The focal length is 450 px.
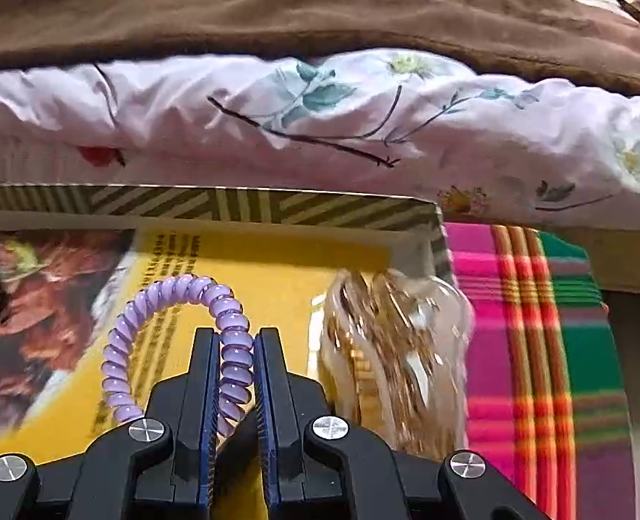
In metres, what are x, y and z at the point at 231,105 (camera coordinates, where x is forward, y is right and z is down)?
(0.412, -0.083, -0.152)

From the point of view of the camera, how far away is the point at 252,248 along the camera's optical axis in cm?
21.7

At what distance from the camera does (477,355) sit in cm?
18.9

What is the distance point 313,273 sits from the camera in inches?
8.35

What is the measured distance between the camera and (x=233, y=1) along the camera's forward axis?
1.767ft

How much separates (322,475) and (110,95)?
1.575 feet

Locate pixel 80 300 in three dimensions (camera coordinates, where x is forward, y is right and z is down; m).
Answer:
(0.197, -0.117, 0.022)

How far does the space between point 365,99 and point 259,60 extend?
0.133m

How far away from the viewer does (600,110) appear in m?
0.408

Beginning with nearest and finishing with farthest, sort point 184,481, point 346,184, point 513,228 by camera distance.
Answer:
point 184,481, point 513,228, point 346,184

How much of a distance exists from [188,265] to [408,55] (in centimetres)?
35.1

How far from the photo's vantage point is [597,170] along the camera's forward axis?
15.41 inches

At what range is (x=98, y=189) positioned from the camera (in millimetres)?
205

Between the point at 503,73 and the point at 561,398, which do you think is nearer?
the point at 561,398

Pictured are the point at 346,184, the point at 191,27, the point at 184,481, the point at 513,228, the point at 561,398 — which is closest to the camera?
the point at 184,481

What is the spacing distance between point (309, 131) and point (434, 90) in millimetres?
130

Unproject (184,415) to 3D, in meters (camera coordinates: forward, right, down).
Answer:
(0.084, -0.026, 0.032)

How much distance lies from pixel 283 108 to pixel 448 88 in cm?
16.4

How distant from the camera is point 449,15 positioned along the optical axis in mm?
527

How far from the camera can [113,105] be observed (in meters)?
0.431

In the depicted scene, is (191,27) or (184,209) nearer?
(184,209)

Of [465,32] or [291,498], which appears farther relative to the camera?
[465,32]

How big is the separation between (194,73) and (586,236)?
47.8 centimetres
